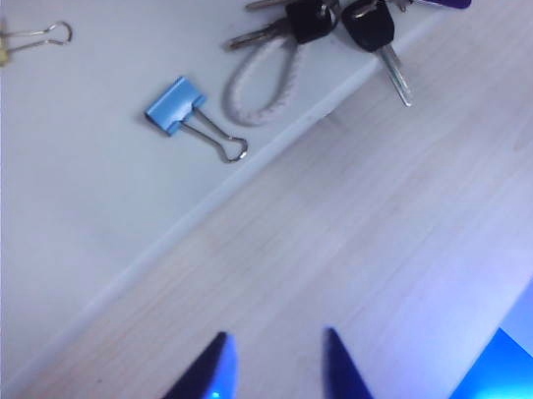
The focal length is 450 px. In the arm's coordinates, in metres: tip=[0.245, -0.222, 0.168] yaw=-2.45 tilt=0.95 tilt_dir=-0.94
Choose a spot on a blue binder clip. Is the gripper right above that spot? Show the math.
Blue binder clip: at (177, 105)
Where the gripper would land: (276, 360)
Offset right in the image: about -0.054 m
Offset up in the image: about 0.107 m
Image right, in the arm's axes = (cos(yaw), sin(yaw)) = (cos(-2.45), sin(-2.45)) = (-0.770, -0.638)
Image up, in the arm's axes = (-sin(yaw), cos(yaw)) = (0.638, -0.770)
Move = offset right * image right + offset up * image up = -0.054 * (-0.770, -0.638) + 0.107 * (0.638, -0.770) = (0.110, -0.048) m
Target = tip + move = (0.245, -0.222) + (0.110, -0.048) = (0.355, -0.270) m
Distance to move = sqrt(0.110^2 + (-0.048)^2) = 0.120 m
Lined up (within 0.02 m)? 0.120 >= 0.02, so no
